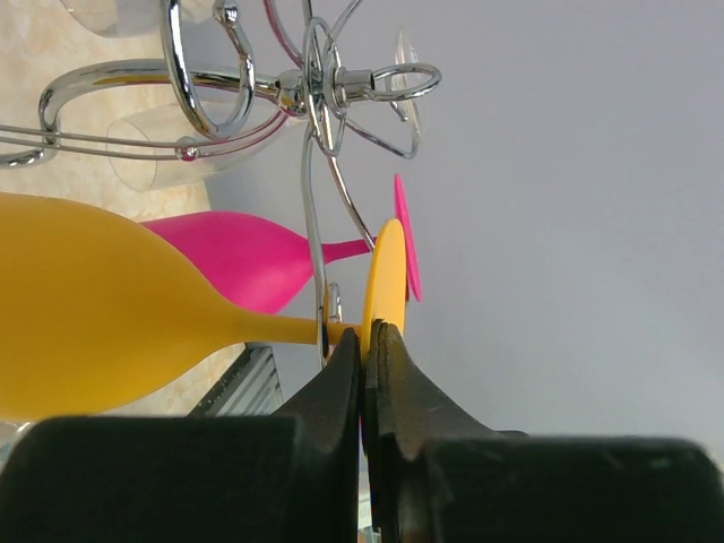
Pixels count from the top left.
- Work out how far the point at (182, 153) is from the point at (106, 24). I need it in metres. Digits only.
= 0.328
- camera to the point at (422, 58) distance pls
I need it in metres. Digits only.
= 0.622
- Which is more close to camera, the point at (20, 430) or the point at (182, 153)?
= point at (182, 153)
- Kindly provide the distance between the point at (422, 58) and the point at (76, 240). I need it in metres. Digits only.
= 0.563
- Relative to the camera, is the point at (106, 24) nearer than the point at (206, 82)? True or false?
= false
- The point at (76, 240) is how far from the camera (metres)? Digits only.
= 0.152
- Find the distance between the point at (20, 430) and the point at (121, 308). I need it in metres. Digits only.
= 0.341
